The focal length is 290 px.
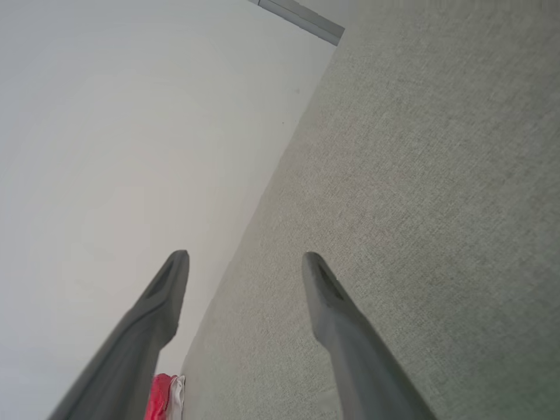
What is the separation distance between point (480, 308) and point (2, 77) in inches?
27.44

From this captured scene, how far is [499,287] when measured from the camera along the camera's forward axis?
0.12 m

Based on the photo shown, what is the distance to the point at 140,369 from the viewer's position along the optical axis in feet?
0.21

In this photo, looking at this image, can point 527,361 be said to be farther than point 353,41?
No

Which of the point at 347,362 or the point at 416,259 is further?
the point at 416,259

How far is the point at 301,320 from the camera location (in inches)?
9.01

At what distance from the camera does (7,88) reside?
0.43 metres

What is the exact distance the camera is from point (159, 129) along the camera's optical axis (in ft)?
1.75

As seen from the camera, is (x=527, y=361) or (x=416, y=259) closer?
(x=527, y=361)

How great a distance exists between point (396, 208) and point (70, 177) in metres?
0.60

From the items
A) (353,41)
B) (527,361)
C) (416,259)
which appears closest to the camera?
(527,361)

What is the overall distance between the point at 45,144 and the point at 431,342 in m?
0.65

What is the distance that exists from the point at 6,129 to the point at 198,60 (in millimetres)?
383

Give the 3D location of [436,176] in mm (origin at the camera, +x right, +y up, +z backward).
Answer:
(81, 18, -161)

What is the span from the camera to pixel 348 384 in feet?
0.23

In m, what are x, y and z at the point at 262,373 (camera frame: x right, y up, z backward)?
(-0.016, -0.150, -0.261)

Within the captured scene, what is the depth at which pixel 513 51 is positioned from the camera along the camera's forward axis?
0.469ft

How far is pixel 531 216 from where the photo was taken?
12.1 cm

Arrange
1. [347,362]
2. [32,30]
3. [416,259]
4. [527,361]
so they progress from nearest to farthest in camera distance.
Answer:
[347,362], [527,361], [416,259], [32,30]

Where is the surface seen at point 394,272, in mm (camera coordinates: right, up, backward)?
(62, -34, -167)

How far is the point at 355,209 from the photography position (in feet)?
0.68

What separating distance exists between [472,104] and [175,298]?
0.546ft

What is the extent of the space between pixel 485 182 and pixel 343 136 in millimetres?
127
